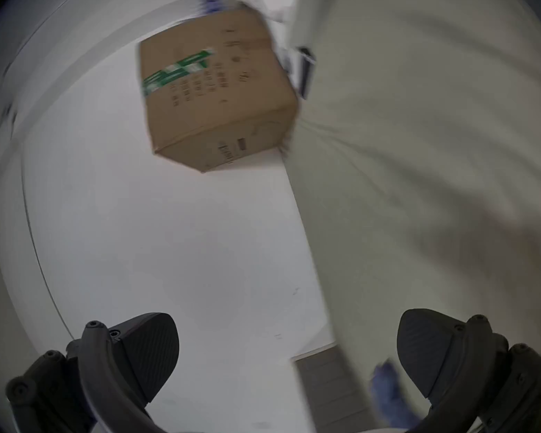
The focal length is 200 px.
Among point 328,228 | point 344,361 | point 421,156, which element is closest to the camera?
point 421,156

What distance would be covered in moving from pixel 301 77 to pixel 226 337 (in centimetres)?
155.6

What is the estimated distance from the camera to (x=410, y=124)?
19.2 cm

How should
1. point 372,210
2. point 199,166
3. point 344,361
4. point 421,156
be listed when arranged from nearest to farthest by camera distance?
point 421,156 < point 372,210 < point 199,166 < point 344,361

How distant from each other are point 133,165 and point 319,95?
4.202 feet

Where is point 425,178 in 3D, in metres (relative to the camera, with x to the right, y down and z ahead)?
(0.202, -0.051, 0.202)

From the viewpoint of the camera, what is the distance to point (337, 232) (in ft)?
1.956

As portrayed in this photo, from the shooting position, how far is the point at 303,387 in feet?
3.245

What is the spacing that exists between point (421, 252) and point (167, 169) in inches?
51.97

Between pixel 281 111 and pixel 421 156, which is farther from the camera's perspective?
pixel 281 111

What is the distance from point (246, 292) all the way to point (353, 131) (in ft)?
3.831

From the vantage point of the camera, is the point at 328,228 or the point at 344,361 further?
the point at 344,361

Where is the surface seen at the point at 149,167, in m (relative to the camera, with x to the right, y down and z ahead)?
(-0.802, -0.327, 1.129)

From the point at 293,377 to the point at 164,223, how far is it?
162.6 cm

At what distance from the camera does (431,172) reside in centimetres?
18.8

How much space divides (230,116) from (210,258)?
0.899 metres

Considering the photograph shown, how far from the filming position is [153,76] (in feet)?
1.694

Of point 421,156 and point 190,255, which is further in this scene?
point 190,255

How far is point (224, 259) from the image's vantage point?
120.9 cm

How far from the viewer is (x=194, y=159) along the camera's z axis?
76.4cm

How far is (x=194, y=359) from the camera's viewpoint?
125.3cm

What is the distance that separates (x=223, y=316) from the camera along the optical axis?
4.060 ft

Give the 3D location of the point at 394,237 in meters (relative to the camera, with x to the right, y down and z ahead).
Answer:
(0.224, 0.038, 0.308)
